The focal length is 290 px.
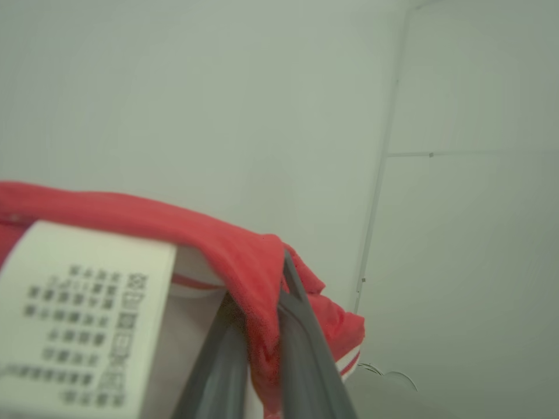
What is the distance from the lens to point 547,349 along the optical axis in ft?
2.629

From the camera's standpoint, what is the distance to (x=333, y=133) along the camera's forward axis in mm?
961

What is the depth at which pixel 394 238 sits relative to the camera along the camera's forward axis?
1.145 meters

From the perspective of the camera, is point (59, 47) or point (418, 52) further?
point (418, 52)

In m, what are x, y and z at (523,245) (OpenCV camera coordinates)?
(0.720, 0.108, 0.873)

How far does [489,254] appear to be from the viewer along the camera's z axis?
93.1 centimetres

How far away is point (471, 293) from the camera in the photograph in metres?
0.948

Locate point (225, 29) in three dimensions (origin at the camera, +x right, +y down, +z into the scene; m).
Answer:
(-0.115, -0.376, 0.622)

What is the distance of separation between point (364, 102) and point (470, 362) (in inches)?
36.58

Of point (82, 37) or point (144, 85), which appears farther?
point (144, 85)

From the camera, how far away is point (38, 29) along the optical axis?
40.6 centimetres

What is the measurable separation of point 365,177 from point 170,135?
78.8 centimetres

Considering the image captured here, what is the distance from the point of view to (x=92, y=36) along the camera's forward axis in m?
0.457

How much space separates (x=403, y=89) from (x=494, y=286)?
0.767 metres

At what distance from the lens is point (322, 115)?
90.5 centimetres

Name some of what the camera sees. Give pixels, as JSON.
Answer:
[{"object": "clothing", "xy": [121, 215]}]

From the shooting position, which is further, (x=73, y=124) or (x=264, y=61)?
(x=264, y=61)

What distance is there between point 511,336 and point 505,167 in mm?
513
